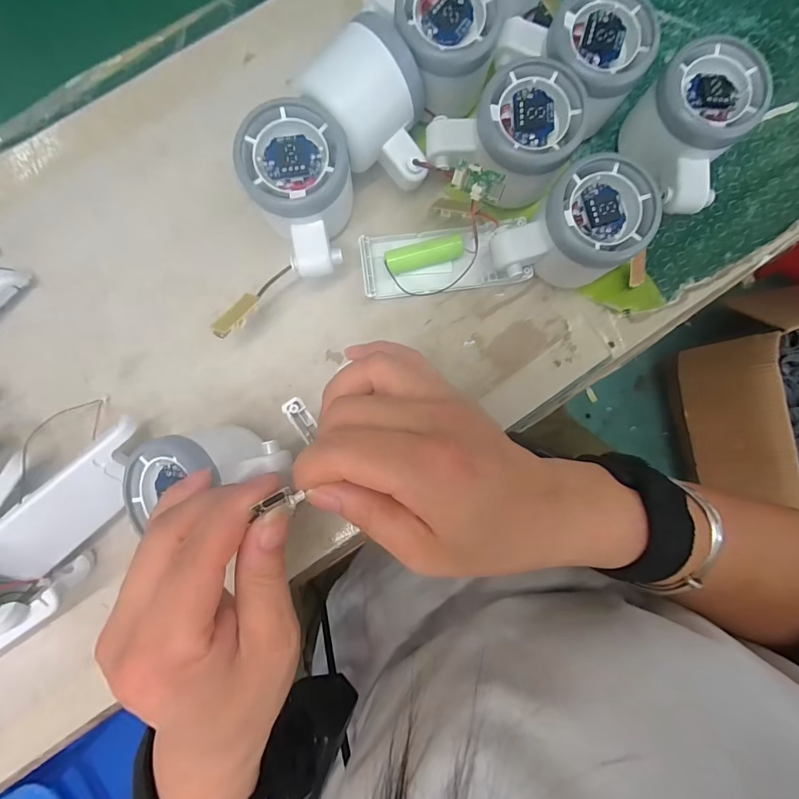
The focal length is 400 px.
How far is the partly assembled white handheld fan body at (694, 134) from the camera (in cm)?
24.1
